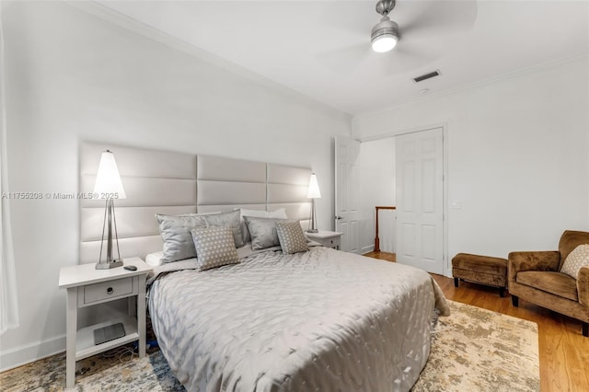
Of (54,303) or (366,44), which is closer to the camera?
(54,303)

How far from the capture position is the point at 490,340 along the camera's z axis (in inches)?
82.0

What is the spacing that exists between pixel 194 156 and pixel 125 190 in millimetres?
708

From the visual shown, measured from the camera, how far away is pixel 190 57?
8.71 ft

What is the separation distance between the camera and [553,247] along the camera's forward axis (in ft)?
9.65

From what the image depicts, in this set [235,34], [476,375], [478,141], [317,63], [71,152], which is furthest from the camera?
[478,141]

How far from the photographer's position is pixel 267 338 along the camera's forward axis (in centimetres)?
105

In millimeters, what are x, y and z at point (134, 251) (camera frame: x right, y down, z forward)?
(-1408, 491, 2211)

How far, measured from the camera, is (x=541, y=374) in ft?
5.55

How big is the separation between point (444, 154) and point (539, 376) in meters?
2.86

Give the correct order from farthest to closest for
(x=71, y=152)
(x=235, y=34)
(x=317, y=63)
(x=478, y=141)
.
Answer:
(x=478, y=141) → (x=317, y=63) → (x=235, y=34) → (x=71, y=152)

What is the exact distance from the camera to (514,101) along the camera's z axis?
10.5 ft

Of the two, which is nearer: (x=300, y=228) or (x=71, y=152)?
(x=71, y=152)

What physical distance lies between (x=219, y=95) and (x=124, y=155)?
125cm

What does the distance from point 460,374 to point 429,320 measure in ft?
1.13

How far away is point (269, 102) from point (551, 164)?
3518 mm

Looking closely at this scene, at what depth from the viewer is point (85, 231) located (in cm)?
200

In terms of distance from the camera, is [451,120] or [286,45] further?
[451,120]

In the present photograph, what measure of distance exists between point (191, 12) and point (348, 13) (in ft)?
4.32

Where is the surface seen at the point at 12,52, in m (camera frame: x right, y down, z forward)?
(-2.00, -1.01, 1.78)

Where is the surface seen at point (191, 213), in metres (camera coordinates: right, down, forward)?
(-1.04, 0.18, 2.54)

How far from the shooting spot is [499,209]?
331cm

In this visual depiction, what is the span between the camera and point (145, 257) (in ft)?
7.46
